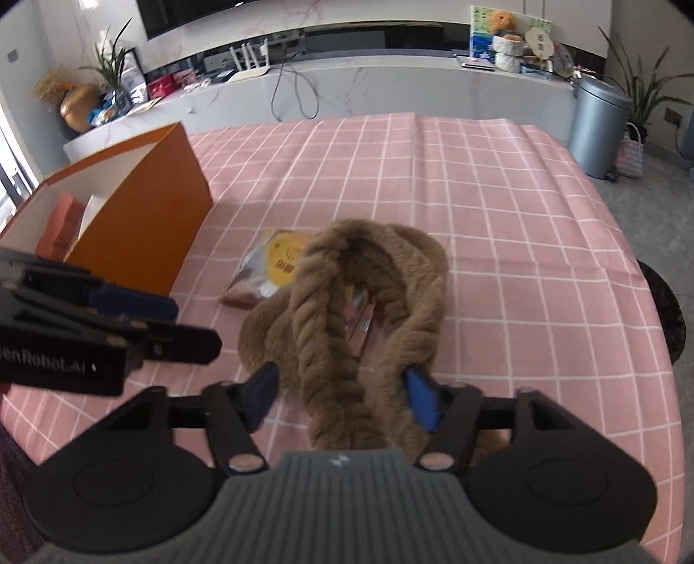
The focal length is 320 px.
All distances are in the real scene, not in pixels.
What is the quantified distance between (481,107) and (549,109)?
1.066 ft

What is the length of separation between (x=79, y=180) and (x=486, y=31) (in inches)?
63.01

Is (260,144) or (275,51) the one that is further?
(275,51)

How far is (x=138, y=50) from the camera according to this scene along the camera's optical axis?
1.263m

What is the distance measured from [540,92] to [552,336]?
4.480 feet

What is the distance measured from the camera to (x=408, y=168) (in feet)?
1.193

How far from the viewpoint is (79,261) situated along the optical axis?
6.67 inches

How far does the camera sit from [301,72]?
1173 mm

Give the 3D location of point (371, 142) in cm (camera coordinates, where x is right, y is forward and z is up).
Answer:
(3.9, 41.8, 20.9)

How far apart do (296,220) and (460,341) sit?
0.201 m

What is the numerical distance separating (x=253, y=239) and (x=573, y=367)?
0.308 metres

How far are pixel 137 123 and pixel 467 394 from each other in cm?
209.5

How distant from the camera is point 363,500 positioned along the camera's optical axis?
0.155 ft

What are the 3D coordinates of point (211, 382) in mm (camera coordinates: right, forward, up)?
(-98, 223, -67)

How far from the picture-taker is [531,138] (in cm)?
40.4

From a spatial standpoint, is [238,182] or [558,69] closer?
[238,182]

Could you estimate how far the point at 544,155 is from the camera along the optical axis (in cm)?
37.2

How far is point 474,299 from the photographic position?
242mm

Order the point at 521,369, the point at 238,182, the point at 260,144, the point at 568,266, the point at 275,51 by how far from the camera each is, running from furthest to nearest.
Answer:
1. the point at 275,51
2. the point at 260,144
3. the point at 238,182
4. the point at 568,266
5. the point at 521,369

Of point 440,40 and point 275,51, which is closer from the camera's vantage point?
point 440,40

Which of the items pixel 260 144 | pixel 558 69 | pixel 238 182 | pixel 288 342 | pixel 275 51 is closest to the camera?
pixel 288 342

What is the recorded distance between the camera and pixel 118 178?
0.334m

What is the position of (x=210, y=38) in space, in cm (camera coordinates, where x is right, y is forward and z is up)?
(-71.4, 124.2, 136.9)
